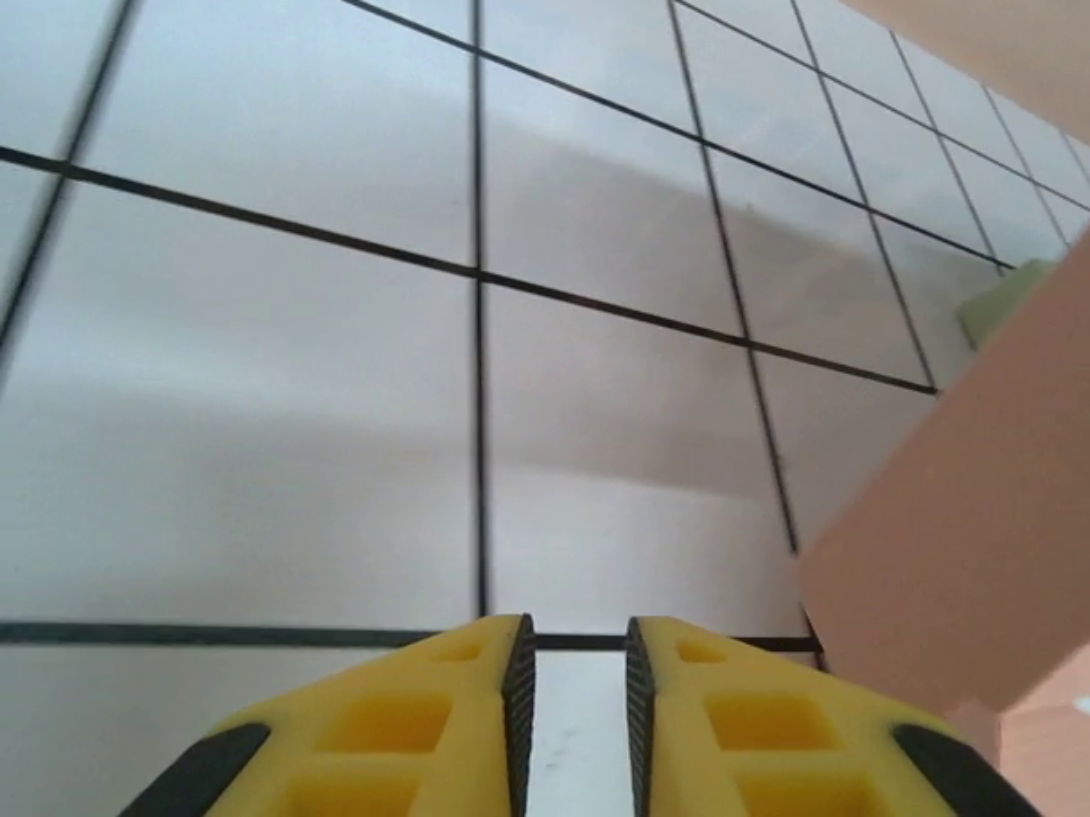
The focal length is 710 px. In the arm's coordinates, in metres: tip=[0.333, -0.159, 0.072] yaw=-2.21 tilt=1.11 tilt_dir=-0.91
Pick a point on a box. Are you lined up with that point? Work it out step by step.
Box: at (1006, 514)
Where the gripper would land if lowered vertically: (422, 717)
Gap right in the picture ≈ 0.092 m
Gap up in the picture ≈ 0.034 m
Picture right, in the arm's axes = (cos(yaw), sin(yaw)) = (cos(-2.21), sin(-2.21)) = (-0.597, -0.803)
Picture up, in the arm's axes = (-sin(yaw), cos(yaw)) = (0.803, -0.597)
Move = gap right × picture right + gap up × picture up = 0.092 × (-0.597, -0.803) + 0.034 × (0.803, -0.597) = (-0.028, -0.094) m
Goal = tip + move = (0.333, -0.159) + (-0.028, -0.094) = (0.305, -0.253) m
Distance to move = √((-0.028)² + (-0.094)²) = 0.098 m
Lined up (within 0.02 m)? 0.098 ≥ 0.02, so no
